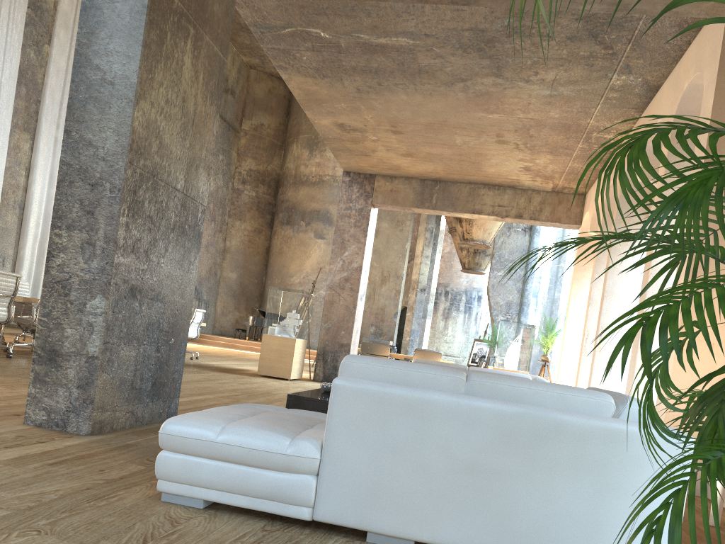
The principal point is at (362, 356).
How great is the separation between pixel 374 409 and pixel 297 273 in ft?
76.7

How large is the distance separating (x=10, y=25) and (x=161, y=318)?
41.8ft

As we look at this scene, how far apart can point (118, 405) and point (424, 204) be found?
321 inches

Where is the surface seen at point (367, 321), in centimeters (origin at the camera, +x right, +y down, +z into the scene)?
(16, -100, 1825)

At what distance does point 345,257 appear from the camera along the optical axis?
11277 mm

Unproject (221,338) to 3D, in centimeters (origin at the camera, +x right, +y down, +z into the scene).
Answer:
(-532, -65, 2354)

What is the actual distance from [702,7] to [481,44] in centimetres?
243

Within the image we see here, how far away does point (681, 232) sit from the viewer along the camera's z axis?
1.34m

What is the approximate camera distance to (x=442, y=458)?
7.79ft

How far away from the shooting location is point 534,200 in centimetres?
1071

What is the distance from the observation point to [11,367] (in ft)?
21.7

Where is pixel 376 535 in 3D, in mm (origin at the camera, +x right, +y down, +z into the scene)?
(54, 702, 2433)

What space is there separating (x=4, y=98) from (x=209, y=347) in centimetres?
911

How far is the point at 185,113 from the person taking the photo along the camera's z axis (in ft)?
13.9

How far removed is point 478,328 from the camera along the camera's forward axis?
24411 millimetres

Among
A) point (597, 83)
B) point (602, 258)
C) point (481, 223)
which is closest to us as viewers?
point (597, 83)

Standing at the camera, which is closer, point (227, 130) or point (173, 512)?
point (173, 512)

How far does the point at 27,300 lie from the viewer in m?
7.95

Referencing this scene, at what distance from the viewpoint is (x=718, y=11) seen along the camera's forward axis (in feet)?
13.4

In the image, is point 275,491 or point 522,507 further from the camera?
point 275,491

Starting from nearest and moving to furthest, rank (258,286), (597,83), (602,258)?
(597,83) → (602,258) → (258,286)

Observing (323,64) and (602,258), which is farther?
(602,258)

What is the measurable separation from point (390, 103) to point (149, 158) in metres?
4.75
